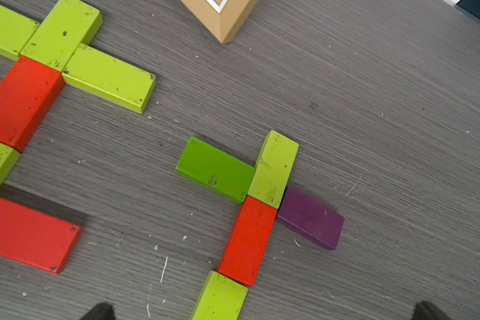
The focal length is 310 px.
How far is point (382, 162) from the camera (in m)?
0.316
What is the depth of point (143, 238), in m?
0.226
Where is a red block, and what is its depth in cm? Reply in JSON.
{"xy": [7, 229], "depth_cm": 19.1}
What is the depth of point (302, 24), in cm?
33.8
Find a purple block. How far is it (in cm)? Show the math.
Pixel: (305, 214)
Opposite edges: (281, 201), (340, 235)
Span in the image = sqrt((340 - 281)**2 + (235 - 201)**2) = 68 px
True span ~ 5.9 cm
Depth = focal length * true span / span in the image = 310 * 5.9 / 68 = 26.9 cm
